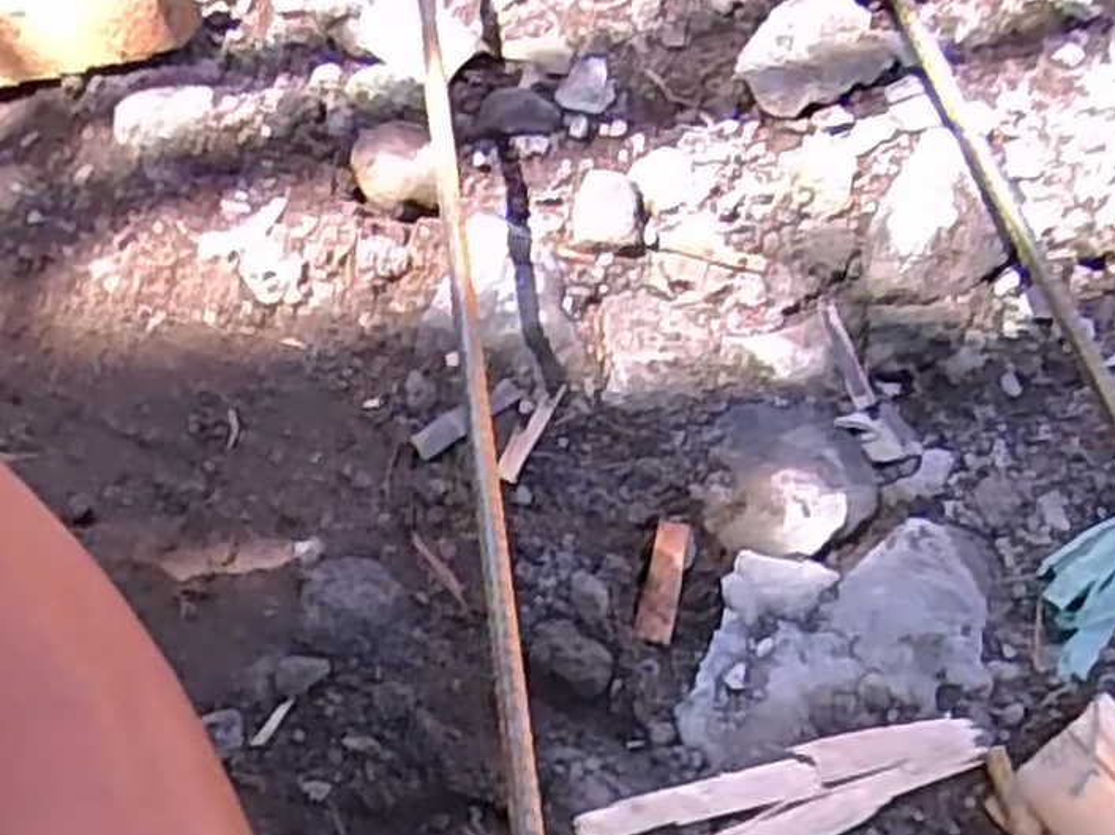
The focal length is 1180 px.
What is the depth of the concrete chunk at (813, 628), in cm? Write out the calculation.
Endpoints: (676, 710), (983, 649)
True size ≈ 13.7 cm
Apparent size = √((983 − 676)² + (710 − 649)²) = 313 px
Depth = focal length × true size / apparent size = 1180 × 13.7 / 313 = 51.6 cm
